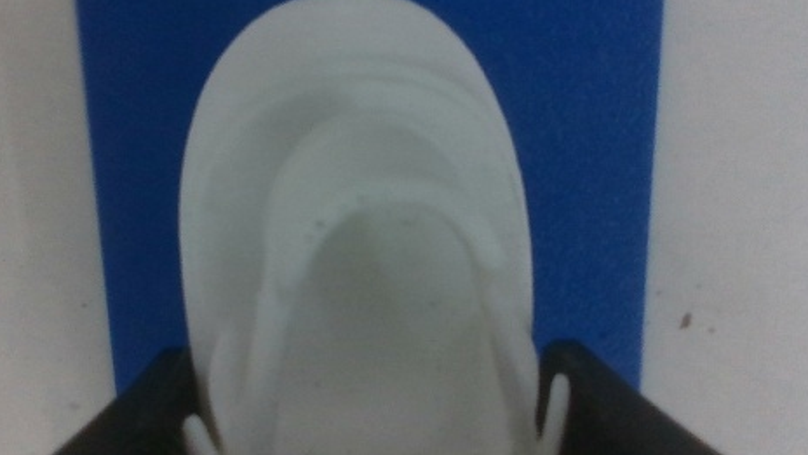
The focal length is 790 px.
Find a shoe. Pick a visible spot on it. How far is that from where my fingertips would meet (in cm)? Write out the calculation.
Where the fingertips would meet: at (374, 406), depth ≈ 11.9 cm
Shoe: at (354, 241), depth ≈ 12.5 cm
Ahead = object depth - fingertip depth = 12.5 - 11.9 = 0.6 cm
Right of the fingertips ≈ -0.3 cm
Down from the fingertips ≈ -2.5 cm
Straight-line distance = √(ahead² + right² + down²) = √(0.6² + (-0.3)² + (-2.5)²) = 2.6 cm
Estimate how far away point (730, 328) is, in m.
0.14
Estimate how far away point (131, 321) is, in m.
0.15
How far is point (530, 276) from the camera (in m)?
0.14
